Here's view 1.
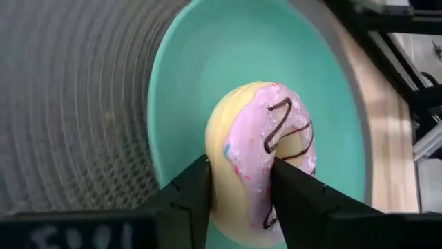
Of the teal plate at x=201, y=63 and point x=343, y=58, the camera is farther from point x=343, y=58.
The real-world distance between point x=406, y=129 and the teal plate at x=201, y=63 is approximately 17.0 inches.
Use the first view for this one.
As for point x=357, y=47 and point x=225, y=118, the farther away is point x=357, y=47.
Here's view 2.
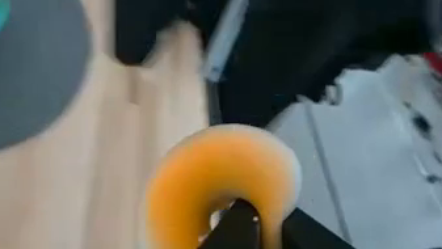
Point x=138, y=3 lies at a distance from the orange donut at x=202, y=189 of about 1.9 inches.
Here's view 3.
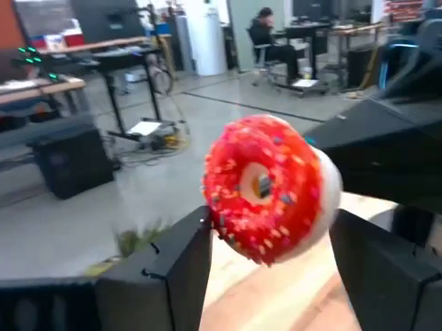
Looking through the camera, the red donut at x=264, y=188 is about 3.7 inches away.
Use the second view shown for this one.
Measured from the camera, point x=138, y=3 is 3.9 inches away.
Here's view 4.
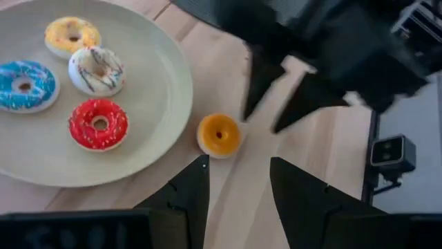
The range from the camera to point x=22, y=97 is 7.3 inches.
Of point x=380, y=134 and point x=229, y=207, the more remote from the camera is point x=380, y=134.
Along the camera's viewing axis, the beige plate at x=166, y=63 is 10.4 inches out.
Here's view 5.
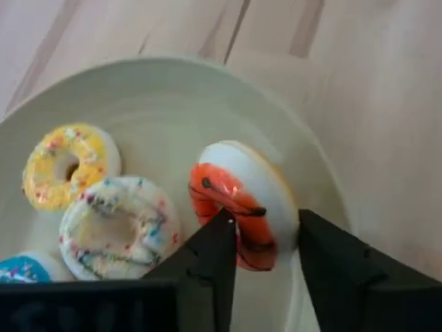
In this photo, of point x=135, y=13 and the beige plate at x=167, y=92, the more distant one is point x=135, y=13.
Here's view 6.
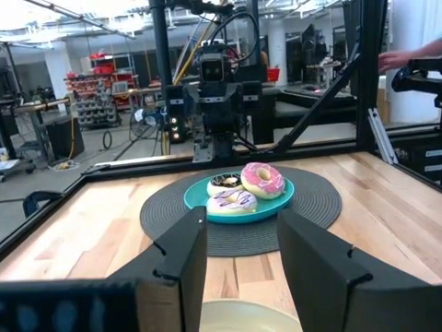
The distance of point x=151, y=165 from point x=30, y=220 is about 9.9 inches.
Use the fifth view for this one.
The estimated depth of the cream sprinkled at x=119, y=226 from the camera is 4.8 inches.
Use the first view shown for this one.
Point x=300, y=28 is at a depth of 8.1 inches.
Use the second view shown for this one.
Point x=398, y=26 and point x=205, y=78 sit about 16.8 inches from each other.
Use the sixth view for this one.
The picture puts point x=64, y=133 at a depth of 131.8 inches.
